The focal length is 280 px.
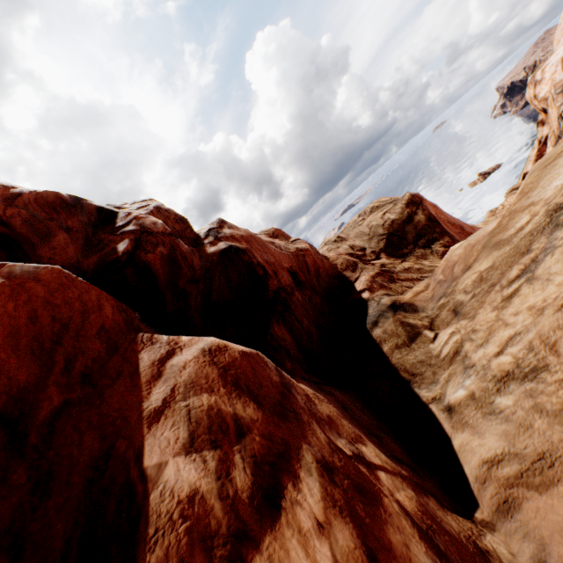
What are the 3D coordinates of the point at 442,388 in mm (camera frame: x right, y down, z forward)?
(3662, 2438, 6422)

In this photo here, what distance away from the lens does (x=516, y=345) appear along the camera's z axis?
5023mm

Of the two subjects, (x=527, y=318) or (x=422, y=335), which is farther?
(x=422, y=335)

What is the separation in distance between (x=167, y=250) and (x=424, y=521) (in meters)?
7.74

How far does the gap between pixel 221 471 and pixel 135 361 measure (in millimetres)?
2195

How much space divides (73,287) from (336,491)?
4.65 m

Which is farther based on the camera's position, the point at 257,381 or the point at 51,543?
the point at 257,381

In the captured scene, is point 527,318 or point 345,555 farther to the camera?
point 527,318

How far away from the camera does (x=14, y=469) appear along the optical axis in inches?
113

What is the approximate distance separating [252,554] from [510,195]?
39.9 m

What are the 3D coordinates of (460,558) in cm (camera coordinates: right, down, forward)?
(200, 309, 314)

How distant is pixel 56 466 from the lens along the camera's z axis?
3018mm

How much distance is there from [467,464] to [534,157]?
8353 centimetres

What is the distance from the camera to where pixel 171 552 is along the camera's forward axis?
7.43 feet

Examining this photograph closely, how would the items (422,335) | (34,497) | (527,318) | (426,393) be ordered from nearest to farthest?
(34,497)
(527,318)
(426,393)
(422,335)

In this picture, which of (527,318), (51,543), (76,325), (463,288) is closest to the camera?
(51,543)

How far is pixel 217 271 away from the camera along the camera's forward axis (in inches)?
340

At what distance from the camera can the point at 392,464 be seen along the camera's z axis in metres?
4.67

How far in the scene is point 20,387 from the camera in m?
3.26

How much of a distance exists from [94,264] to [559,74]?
1593 inches

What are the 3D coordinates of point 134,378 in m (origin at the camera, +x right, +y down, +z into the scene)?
(-2.07, 1.37, 3.96)

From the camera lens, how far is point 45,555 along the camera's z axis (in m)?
2.39

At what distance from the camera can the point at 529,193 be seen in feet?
22.1
